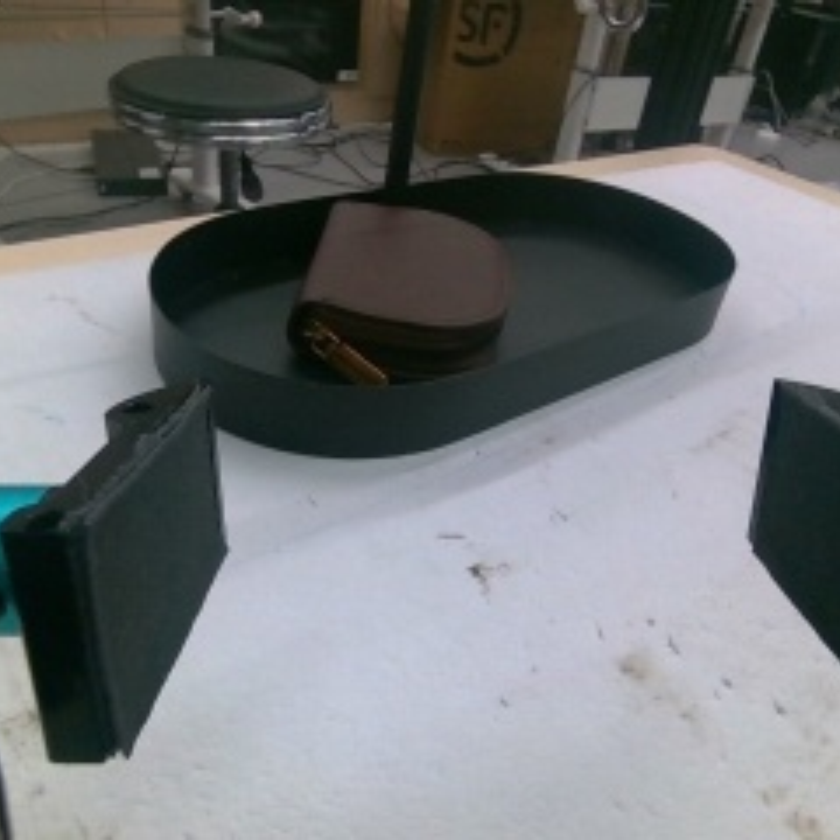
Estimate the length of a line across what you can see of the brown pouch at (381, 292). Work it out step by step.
Physical size ≈ 8.1 cm
Edges: (309, 268), (499, 331)
Apparent size = √((499 - 309)² + (331 - 268)²) = 200 px
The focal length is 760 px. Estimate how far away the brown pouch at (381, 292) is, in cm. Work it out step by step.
Distance = focal length × physical size / apparent size = 760 × 8.1 / 200 = 30.8 cm
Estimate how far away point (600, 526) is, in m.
0.251
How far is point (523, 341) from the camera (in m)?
0.345
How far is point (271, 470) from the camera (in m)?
0.254
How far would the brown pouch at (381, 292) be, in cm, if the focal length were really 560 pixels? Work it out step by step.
Distance = focal length × physical size / apparent size = 560 × 8.1 / 200 = 22.7 cm
